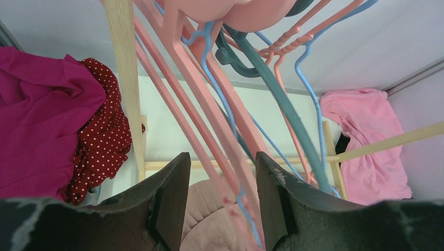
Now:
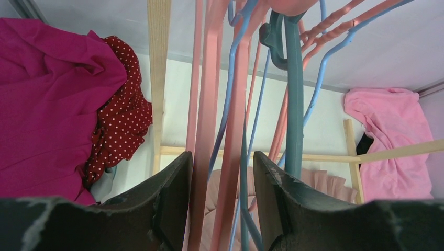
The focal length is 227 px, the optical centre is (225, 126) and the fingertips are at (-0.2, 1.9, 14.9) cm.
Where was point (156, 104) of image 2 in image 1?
[132, 121]
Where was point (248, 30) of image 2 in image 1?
[211, 46]
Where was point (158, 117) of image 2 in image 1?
[137, 135]
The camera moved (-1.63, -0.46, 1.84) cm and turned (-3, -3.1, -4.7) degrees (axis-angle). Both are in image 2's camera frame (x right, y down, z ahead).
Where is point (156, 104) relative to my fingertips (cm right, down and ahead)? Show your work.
Match in image 1: (132, 121)
Lens distortion: small
Corrected for the turn = (132, 121) rotated by (3, 3.1, 4.7) degrees = (147, 102)
Shift in x = 147 − 156 = -9 px, too small to triangulate
Depth by eye ≈ 27.2 cm
Right of the camera = (x − centre x) × depth / focal length = (156 − 225) × 27.2 / 227 = -8.3 cm
Down from the camera = (y − centre y) × depth / focal length = (104 − 126) × 27.2 / 227 = -2.6 cm
From the fingertips = (right, down, depth) − fingertips = (-8.3, -2.6, 27.2) − (-0.2, 1.9, 14.9) = (-8.1, -4.5, 12.3) cm
Between the fingers? no
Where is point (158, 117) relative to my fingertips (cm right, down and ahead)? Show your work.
Match in image 1: (137, 135)
Lens distortion: small
Corrected for the turn = (137, 135) rotated by (3, 3.1, 4.7) degrees = (151, 116)
Shift in x = 151 − 158 = -7 px, too small to triangulate
Depth by eye ≈ 32.1 cm
Right of the camera = (x − centre x) × depth / focal length = (158 − 225) × 32.1 / 227 = -9.5 cm
Down from the camera = (y − centre y) × depth / focal length = (117 − 126) × 32.1 / 227 = -1.3 cm
From the fingertips = (right, down, depth) − fingertips = (-9.5, -1.3, 32.1) − (-0.2, 1.9, 14.9) = (-9.3, -3.2, 17.2) cm
Between the fingers? no
